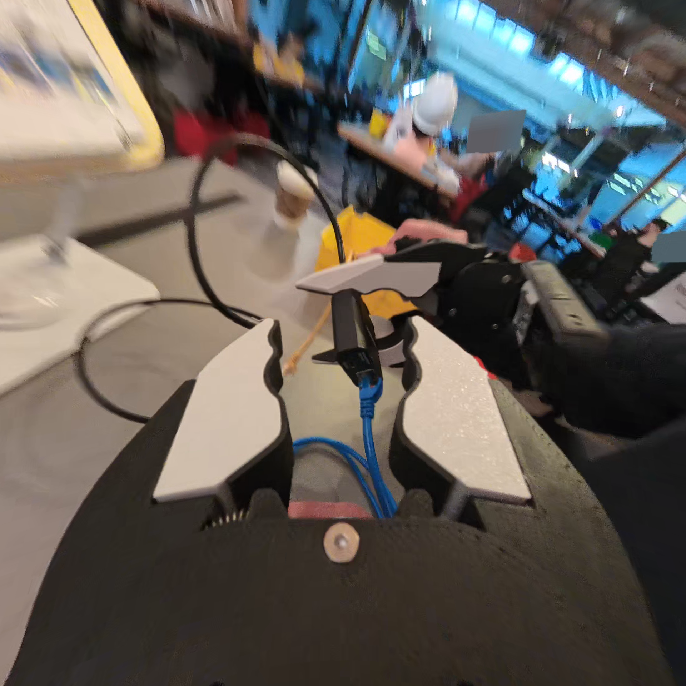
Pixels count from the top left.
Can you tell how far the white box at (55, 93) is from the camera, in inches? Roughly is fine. Approx. 10 in
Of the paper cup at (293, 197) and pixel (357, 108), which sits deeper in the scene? Pixel (357, 108)
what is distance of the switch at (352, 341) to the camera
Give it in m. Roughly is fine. Approx. 0.17 m
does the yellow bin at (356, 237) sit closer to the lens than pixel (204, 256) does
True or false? False
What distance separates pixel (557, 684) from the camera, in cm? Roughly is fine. Approx. 4 cm
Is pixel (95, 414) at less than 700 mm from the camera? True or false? True
